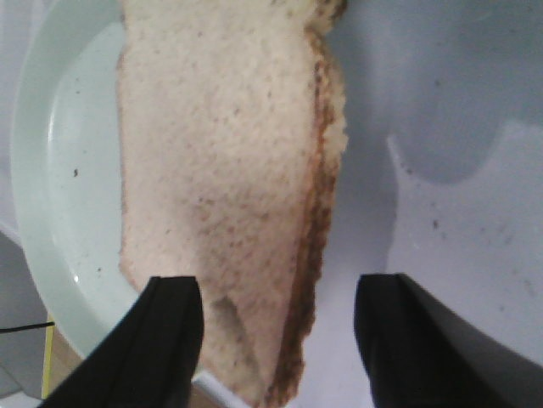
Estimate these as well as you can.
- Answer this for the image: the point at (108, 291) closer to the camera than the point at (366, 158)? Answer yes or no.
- no
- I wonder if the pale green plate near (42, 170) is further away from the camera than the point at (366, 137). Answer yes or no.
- yes
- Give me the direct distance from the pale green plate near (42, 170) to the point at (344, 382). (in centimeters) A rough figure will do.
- 20 cm
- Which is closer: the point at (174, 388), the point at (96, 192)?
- the point at (174, 388)
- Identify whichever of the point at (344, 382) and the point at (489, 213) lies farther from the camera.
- the point at (344, 382)
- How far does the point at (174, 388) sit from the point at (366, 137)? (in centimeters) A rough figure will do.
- 9 cm
